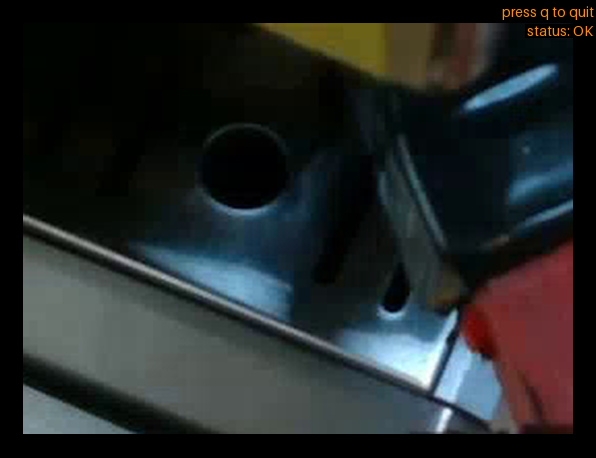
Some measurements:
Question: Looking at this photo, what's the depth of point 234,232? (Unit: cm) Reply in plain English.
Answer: Approximately 26.1 centimeters.

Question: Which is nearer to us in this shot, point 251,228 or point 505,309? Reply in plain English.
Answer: Point 505,309 is closer to the camera.

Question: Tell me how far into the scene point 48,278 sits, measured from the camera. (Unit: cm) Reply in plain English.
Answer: Roughly 26.2 centimeters.

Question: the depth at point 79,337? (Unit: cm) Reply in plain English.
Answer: Depth: 25.9 centimeters.

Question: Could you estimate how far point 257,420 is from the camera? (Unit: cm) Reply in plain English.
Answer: Approximately 25.3 centimeters.

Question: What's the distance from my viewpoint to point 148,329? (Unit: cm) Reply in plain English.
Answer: 25.8 centimeters, roughly.

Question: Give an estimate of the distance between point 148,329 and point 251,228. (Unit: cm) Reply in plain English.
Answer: That's roughly 2.9 centimeters.

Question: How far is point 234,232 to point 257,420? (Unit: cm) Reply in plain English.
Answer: My estimate is 3.9 centimeters.

